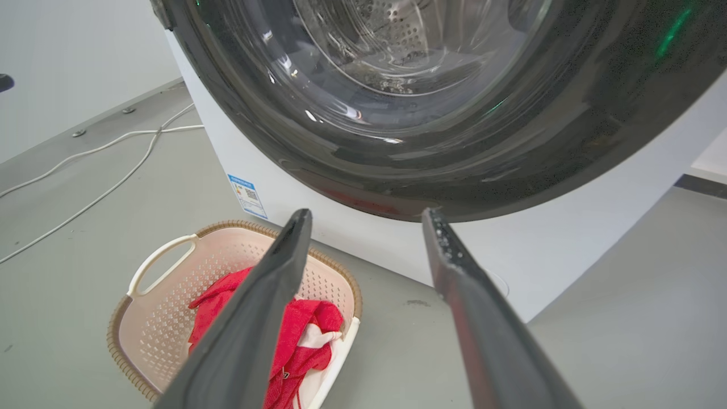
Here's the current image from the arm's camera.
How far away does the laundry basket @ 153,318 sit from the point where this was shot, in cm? 42.3
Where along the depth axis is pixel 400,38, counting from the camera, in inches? 12.0
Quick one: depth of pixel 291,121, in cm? 36.0
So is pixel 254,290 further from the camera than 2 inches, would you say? yep
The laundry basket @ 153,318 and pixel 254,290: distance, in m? 0.475
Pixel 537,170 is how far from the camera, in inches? 8.9
